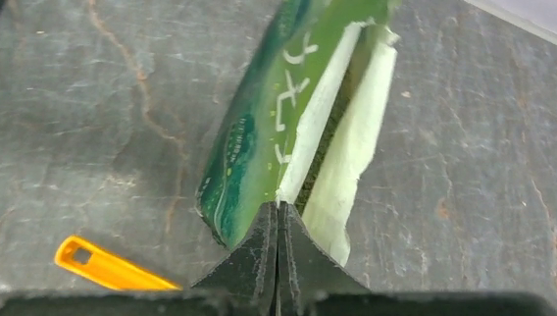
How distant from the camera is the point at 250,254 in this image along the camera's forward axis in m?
0.097

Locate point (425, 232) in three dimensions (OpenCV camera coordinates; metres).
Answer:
(0.145, 0.073, 0.415)

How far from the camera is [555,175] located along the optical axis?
483 millimetres

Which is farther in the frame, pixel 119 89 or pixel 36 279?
pixel 119 89

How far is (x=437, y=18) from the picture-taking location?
1.601ft

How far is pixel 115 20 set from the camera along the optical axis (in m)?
0.376

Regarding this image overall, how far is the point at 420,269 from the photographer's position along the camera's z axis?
0.403 meters

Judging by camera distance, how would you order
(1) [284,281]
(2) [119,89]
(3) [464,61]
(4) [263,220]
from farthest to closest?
(3) [464,61], (2) [119,89], (4) [263,220], (1) [284,281]

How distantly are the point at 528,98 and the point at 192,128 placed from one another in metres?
0.397

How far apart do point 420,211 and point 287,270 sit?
1.180 ft

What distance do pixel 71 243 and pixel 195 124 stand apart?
139 mm

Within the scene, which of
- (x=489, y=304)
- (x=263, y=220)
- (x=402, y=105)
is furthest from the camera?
(x=402, y=105)

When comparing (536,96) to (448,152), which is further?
(536,96)

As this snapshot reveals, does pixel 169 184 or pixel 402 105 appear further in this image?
pixel 402 105

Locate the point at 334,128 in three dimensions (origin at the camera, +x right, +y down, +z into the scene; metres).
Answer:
(0.021, -0.011, 0.156)

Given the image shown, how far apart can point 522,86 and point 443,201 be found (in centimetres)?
19.3

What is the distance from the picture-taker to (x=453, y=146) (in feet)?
1.478

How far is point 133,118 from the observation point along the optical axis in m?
0.360

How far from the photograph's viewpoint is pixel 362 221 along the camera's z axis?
0.398 meters

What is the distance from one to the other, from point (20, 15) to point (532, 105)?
54.3 centimetres

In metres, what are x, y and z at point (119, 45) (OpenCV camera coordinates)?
(-0.139, -0.098, 0.371)

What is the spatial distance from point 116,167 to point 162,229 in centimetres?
6.3

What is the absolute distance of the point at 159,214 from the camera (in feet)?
1.140
